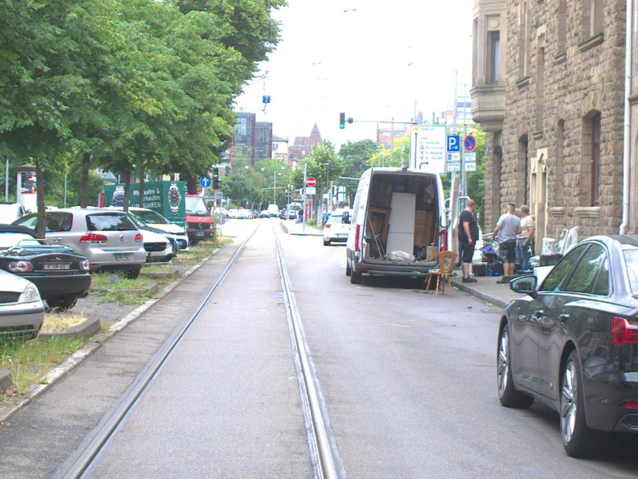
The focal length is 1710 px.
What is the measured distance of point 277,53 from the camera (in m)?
64.9

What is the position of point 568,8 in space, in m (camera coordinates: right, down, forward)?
(5.83, -5.38, 40.15)

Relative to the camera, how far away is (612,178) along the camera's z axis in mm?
36158

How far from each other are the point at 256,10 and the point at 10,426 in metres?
52.4

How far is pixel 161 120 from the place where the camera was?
37.1 m

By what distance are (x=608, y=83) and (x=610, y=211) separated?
2.65 m

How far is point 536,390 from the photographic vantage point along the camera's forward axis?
13.2 metres

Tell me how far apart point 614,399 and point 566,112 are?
30.3 m

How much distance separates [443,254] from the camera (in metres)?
37.3

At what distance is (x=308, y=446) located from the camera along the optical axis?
11134 mm

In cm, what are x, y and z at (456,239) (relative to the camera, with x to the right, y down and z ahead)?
(293, -1, 3628)

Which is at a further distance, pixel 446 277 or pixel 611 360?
pixel 446 277

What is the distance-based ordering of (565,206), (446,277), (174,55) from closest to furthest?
(174,55) → (446,277) → (565,206)

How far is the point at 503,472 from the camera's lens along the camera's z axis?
10.3 m

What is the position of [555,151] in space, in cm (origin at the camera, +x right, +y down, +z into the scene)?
(573, -212, 4166)

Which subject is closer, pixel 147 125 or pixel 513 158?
pixel 147 125

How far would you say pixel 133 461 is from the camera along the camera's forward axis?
34.5 feet

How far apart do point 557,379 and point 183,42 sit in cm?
2768

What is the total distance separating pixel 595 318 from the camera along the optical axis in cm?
1102

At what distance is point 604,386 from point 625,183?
23124 millimetres

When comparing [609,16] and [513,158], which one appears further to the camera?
[513,158]

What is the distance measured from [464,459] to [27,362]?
20.4 ft

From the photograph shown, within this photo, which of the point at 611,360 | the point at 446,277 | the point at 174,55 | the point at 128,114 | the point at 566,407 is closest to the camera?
the point at 611,360
